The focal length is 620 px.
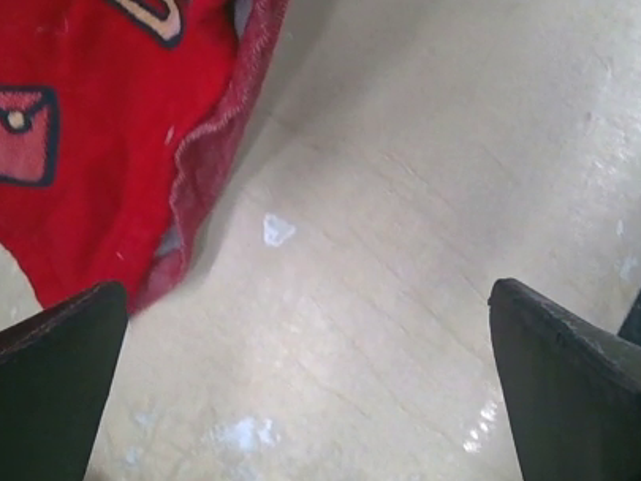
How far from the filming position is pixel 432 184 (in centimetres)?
31.0

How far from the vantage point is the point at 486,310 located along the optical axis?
31.6 centimetres

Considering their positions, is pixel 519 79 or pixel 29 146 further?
pixel 519 79

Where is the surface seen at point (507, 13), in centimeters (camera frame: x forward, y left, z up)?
(29.7, -9.4, 11.3)

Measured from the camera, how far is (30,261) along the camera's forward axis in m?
0.31

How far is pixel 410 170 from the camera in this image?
31.0cm

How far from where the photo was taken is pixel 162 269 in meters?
0.31

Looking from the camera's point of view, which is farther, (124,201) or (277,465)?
(277,465)

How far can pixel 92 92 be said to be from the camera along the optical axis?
27.2 centimetres

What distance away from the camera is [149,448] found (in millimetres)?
338

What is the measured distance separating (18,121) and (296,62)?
0.432 ft

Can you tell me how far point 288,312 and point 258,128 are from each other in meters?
0.10

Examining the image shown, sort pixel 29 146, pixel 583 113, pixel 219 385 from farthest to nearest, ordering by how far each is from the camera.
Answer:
pixel 219 385 → pixel 583 113 → pixel 29 146

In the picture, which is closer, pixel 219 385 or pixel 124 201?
pixel 124 201

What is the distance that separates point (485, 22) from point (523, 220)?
10.1 cm

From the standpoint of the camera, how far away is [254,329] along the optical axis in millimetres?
326

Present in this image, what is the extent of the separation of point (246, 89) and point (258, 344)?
5.82 inches

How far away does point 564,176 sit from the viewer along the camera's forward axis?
30.5 centimetres

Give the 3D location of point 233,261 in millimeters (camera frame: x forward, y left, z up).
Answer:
(322, 45, -11)

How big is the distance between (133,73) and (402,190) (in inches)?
5.52

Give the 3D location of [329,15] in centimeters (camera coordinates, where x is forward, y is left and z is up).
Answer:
(30.3, -0.5, 11.4)

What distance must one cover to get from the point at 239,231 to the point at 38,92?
11.4 cm

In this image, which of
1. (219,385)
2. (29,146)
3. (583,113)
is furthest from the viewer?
(219,385)
